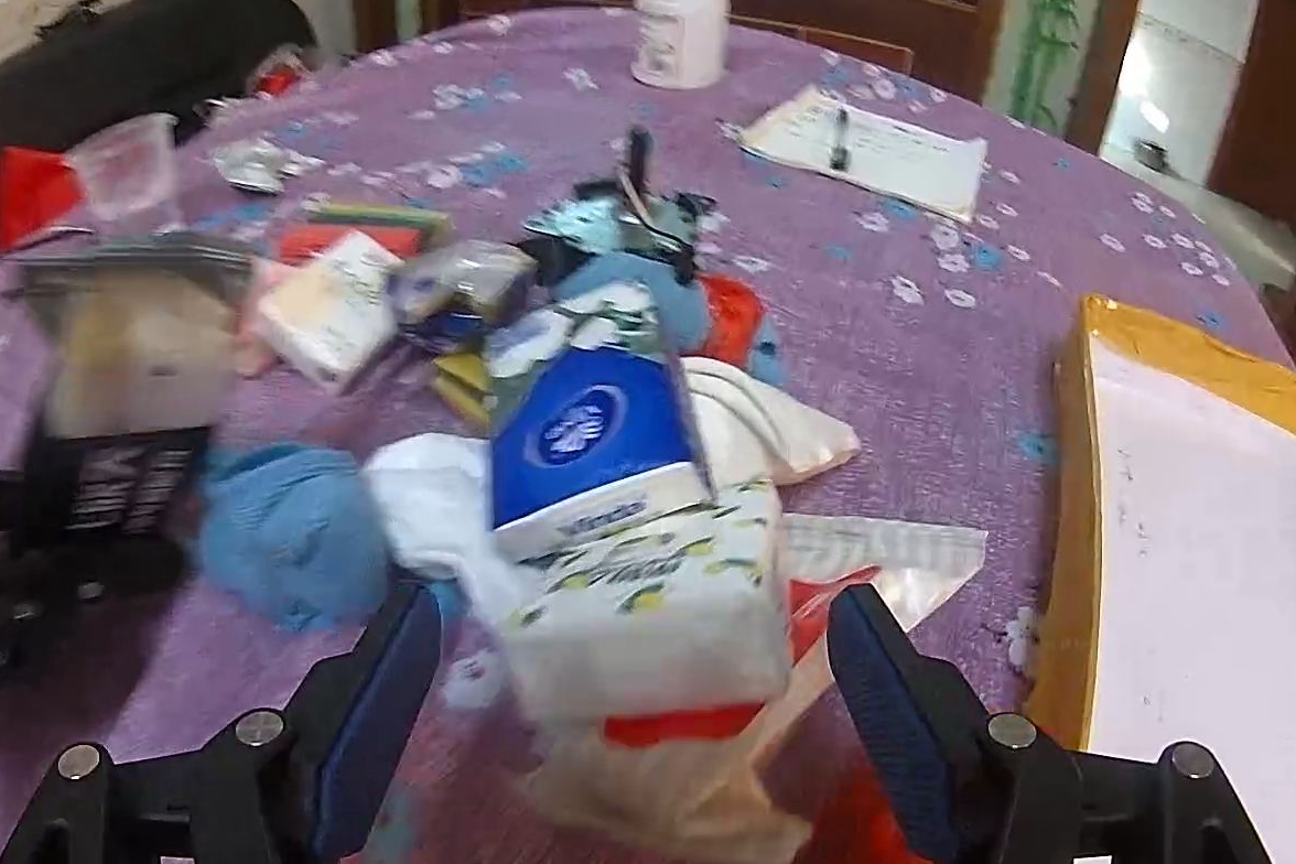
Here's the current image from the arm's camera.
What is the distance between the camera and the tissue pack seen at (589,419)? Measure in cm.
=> 16.4 centimetres.
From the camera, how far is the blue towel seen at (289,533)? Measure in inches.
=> 6.0 inches.
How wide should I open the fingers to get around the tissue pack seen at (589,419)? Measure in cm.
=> 5.1 centimetres.
